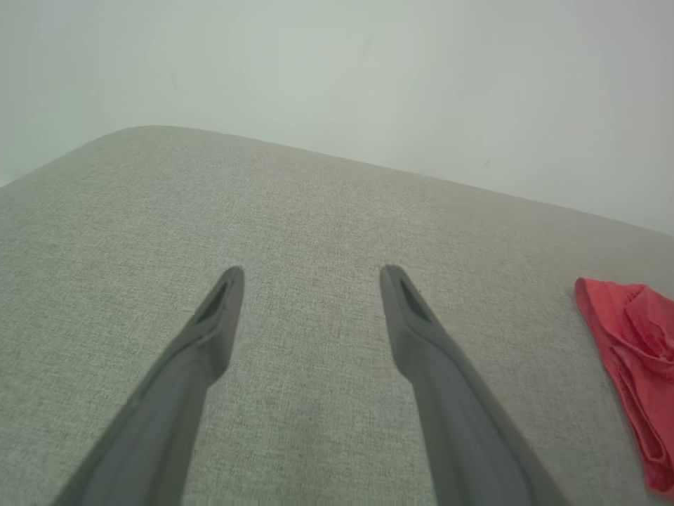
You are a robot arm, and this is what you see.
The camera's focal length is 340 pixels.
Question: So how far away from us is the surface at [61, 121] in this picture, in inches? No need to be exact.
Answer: 24 inches

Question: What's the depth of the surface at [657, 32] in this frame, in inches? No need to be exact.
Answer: 21 inches

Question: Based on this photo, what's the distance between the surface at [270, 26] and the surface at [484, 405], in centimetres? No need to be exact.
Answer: 63 centimetres

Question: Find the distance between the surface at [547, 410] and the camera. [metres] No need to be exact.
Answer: 0.20 metres

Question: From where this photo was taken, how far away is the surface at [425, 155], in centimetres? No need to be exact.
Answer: 65 centimetres

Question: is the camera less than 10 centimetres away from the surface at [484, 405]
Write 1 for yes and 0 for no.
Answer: 1

